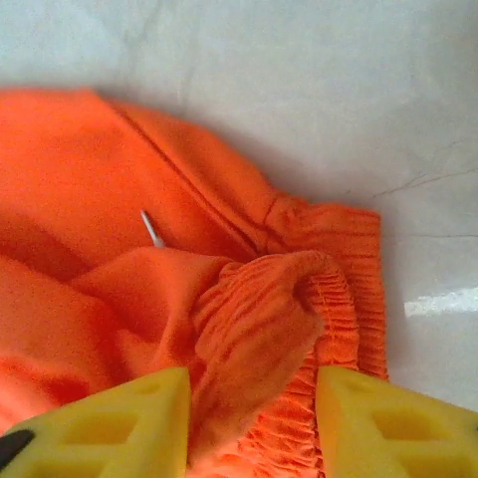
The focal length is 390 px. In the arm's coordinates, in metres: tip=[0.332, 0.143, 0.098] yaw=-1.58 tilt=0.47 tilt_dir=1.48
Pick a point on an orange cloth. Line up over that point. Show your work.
Orange cloth: pixel (59, 306)
Where the gripper would land: (266, 366)
Error right in the picture ≈ -0.115 m
Error up in the picture ≈ -0.030 m (as if seen from straight overhead; perspective puts the point's pixel above the landing spot)
Picture right, in the arm's axes = (cos(yaw), sin(yaw)) = (cos(-1.58), sin(-1.58)) = (-0.009, -1.000)
Picture up, in the arm's axes = (-sin(yaw), cos(yaw)) = (1.000, -0.009)
Move = error right × picture right + error up × picture up = -0.115 × (-0.009, -1.000) + (-0.030) × (1.000, -0.009) = (-0.029, 0.115) m
Target = tip + move = (0.332, 0.143) + (-0.029, 0.115) = (0.303, 0.258) m
Length of the move = √((-0.029)² + 0.115²) = 0.119 m
Lined up before the move (within 0.02 m)? 0.119 ≥ 0.02, so no
